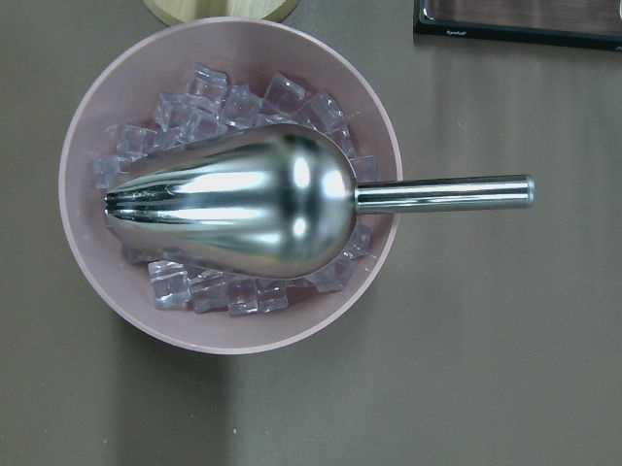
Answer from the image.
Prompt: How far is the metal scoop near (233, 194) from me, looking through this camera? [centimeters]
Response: Looks like 25.4 cm.

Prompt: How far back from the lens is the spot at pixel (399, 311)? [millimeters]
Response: It's about 363 mm away.

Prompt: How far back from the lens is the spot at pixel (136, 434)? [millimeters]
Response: The camera is 347 mm from the spot at pixel (136, 434).

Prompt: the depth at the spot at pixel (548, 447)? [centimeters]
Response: It's 36.2 cm away.

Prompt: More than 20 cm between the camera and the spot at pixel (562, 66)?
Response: yes

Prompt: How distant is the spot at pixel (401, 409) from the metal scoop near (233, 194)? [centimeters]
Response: Somewhere around 22.5 cm.

